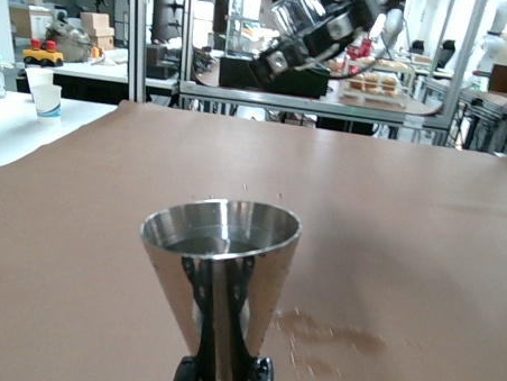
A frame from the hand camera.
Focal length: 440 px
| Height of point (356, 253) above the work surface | 0 cm |
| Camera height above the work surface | 27 cm |
